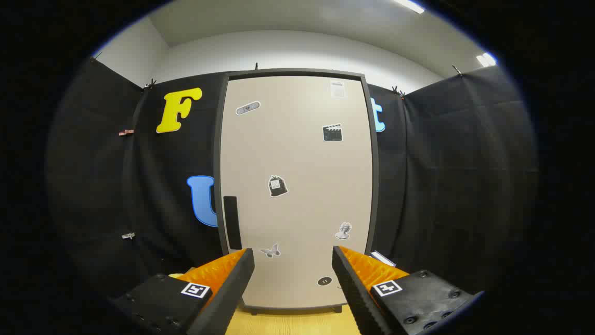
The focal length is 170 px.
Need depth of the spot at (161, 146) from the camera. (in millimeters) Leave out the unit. 704
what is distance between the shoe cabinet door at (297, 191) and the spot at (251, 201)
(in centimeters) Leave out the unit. 10.5
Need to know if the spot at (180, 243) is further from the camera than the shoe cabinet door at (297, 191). Yes.
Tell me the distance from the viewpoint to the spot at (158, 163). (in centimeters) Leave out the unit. 69.4
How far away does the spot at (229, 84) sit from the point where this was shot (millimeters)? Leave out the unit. 372
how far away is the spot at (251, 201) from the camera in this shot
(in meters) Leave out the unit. 0.362
